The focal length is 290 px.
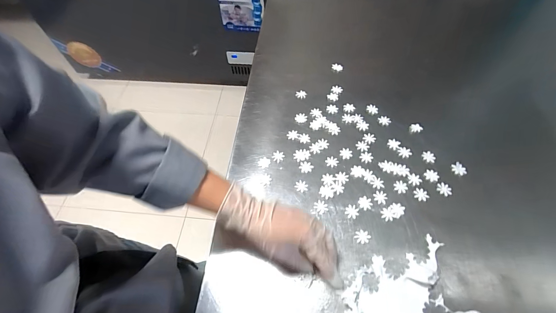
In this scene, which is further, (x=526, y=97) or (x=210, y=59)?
(x=210, y=59)

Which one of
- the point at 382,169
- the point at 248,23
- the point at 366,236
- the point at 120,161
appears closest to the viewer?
the point at 120,161

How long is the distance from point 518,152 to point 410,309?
0.974 meters

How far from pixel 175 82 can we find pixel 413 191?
1513 millimetres

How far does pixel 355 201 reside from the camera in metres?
0.453

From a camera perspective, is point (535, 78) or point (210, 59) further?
point (210, 59)

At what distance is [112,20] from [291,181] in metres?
1.396

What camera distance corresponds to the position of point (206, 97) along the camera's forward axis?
1.625 meters

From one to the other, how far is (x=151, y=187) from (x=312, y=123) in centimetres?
31.7

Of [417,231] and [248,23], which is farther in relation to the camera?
[248,23]

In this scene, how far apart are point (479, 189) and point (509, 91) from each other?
1.325 feet

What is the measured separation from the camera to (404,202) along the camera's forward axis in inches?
17.68

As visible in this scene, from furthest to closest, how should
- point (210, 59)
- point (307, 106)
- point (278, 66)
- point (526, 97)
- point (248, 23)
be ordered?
point (210, 59), point (248, 23), point (526, 97), point (278, 66), point (307, 106)

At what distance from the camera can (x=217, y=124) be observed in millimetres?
1580

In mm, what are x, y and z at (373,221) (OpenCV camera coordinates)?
(144, 98, 437)

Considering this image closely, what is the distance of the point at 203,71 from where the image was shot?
62.07 inches

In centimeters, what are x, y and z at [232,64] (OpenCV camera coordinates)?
(-23.8, -48.2, 151.1)

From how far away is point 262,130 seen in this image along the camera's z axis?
54.2cm

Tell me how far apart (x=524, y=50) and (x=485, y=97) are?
19.3 centimetres

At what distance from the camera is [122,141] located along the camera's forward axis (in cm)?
29.4

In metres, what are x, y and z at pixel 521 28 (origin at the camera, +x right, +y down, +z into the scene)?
(0.733, -0.384, 0.869)

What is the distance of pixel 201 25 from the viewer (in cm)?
133.9

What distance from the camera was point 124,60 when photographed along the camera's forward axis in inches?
61.10
